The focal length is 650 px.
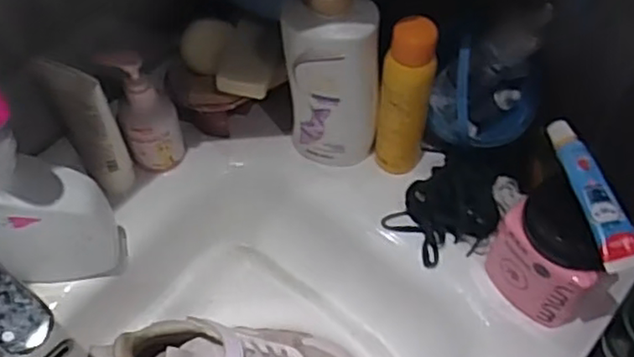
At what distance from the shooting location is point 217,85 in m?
0.619

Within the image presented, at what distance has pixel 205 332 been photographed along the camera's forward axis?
0.585 meters

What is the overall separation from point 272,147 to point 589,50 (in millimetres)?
328

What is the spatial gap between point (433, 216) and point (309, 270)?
0.161 meters

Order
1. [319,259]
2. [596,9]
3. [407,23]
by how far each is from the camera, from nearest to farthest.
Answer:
[407,23] → [596,9] → [319,259]

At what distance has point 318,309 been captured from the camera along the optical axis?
67.8 centimetres

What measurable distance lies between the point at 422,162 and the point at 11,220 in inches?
15.22

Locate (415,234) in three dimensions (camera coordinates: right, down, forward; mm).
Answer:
(93, 53, 614)

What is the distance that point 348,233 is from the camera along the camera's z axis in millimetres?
687

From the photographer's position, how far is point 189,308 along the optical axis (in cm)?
67.3

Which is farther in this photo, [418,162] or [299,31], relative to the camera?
[418,162]

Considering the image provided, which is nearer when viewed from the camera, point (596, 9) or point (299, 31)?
point (299, 31)

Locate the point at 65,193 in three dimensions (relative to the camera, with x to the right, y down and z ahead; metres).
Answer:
(-0.198, 0.012, 0.502)

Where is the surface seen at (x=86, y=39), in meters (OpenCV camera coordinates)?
(-0.225, -0.135, 0.630)

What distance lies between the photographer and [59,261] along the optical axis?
0.570 meters

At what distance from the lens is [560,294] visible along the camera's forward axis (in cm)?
51.4

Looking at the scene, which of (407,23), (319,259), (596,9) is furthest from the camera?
(319,259)

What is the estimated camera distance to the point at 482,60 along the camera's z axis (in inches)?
25.38

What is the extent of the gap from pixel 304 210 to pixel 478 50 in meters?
0.242

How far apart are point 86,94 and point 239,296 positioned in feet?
0.895

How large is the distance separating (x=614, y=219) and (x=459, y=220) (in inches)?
6.04

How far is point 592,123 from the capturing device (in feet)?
2.126

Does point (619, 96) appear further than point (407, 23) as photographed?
Yes
